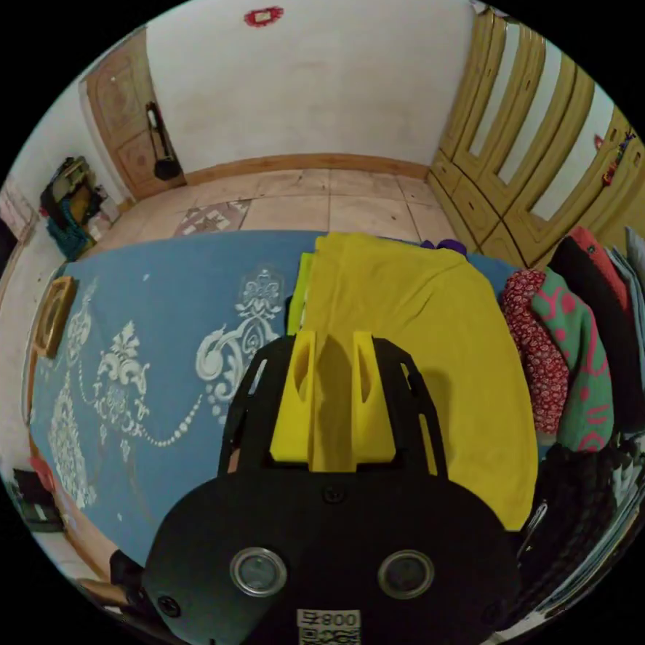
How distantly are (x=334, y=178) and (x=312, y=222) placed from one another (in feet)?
2.345

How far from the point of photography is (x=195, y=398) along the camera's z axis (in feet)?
1.226

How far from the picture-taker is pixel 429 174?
5.471 ft

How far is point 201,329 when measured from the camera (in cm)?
43.7

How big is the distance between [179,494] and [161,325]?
0.412 m

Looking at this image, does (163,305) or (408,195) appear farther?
(408,195)

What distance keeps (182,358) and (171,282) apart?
0.785ft

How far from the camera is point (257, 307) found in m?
0.457

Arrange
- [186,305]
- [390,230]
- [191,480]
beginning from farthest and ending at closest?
1. [390,230]
2. [186,305]
3. [191,480]

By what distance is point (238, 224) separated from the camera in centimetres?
143.1

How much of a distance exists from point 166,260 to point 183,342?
0.313 metres

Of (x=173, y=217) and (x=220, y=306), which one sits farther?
(x=173, y=217)

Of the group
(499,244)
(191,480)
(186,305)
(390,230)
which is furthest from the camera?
(390,230)

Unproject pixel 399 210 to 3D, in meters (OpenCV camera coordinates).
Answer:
(0.630, -0.950, 1.513)

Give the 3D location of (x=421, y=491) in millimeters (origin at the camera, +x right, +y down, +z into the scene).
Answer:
(27, 45, 39)

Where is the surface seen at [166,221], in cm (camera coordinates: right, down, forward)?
(-152.7, -100.7, 154.2)

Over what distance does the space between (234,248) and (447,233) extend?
5.443ft

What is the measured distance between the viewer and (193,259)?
52.3cm

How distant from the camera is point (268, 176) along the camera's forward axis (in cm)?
173.2

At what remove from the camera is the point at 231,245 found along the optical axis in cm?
53.8

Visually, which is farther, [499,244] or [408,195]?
[408,195]

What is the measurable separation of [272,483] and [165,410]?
19.32 inches

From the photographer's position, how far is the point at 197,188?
174.6 centimetres
